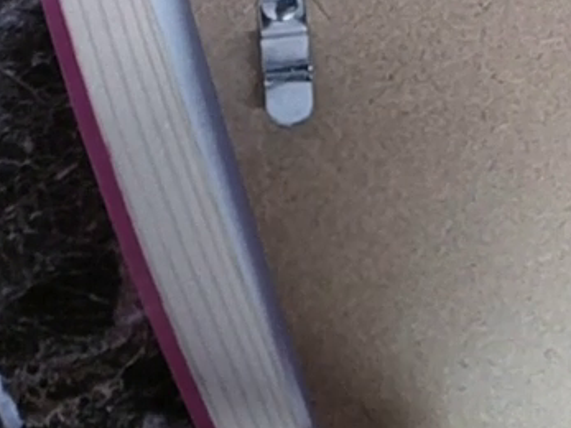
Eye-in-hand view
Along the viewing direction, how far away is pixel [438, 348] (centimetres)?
11.3 cm

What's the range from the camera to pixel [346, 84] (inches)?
4.3 in

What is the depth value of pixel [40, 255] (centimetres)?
9.4 cm

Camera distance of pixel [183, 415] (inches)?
4.2 in

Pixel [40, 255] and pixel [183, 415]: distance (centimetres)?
4.2 cm

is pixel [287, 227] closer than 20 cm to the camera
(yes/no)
yes

